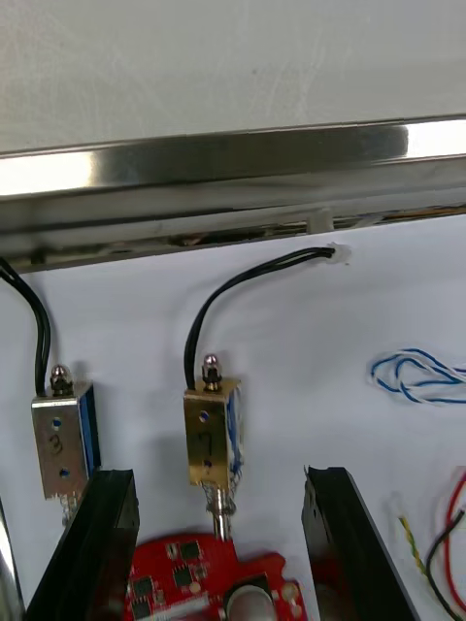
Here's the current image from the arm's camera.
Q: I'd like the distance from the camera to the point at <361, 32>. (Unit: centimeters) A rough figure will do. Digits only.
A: 13
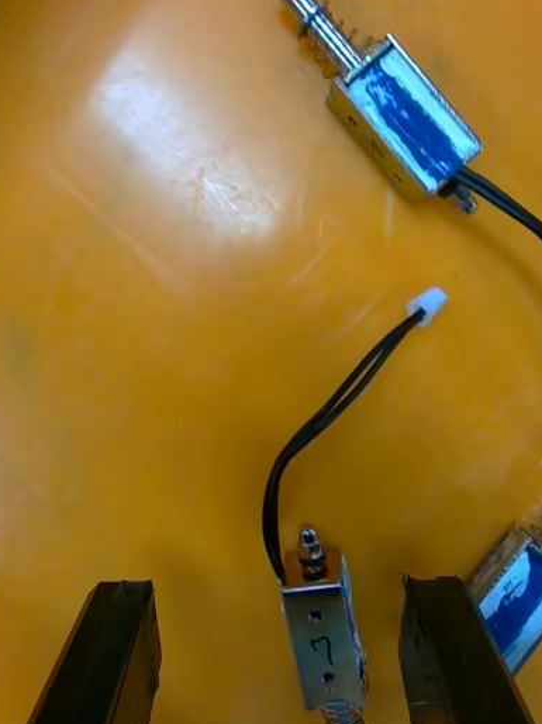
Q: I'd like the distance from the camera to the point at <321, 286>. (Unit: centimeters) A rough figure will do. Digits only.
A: 12
